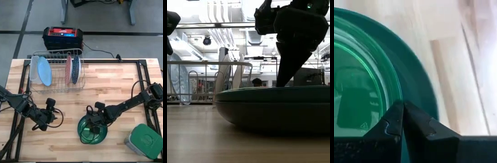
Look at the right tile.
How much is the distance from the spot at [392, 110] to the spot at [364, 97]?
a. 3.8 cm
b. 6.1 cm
b
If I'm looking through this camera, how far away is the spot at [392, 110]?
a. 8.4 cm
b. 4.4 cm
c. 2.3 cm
a
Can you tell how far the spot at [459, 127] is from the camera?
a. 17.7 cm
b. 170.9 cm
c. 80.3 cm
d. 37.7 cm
a
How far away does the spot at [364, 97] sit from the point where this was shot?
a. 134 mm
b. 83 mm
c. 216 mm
a
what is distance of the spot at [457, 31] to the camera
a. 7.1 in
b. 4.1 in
a
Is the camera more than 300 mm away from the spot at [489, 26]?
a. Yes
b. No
b
